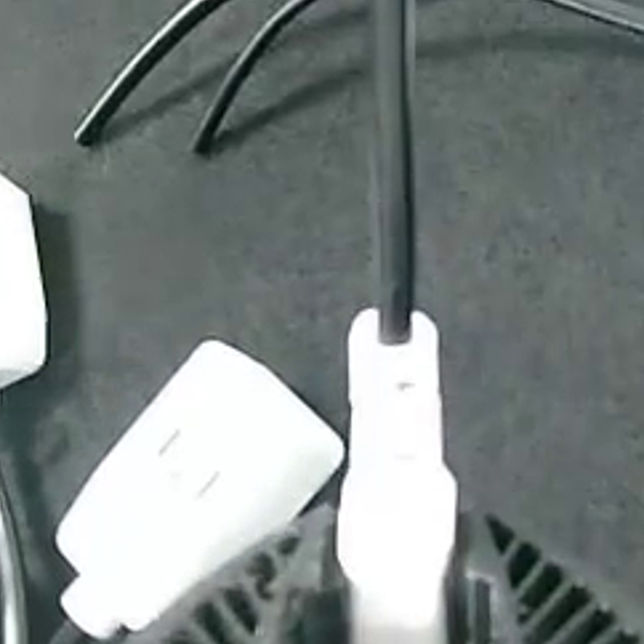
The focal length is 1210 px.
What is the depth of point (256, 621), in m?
0.11
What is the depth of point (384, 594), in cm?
12.0
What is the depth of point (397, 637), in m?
0.12
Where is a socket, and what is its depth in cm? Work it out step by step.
Pixel: (200, 475)
Edge pixels: (76, 624), (286, 388)
Size in pixels = sqrt((286 - 76)**2 + (624 - 388)**2) = 316 px
Physical size ~ 5.7 cm
Depth = focal length * physical size / size in pixels = 1210 * 5.7 / 316 = 21.8 cm
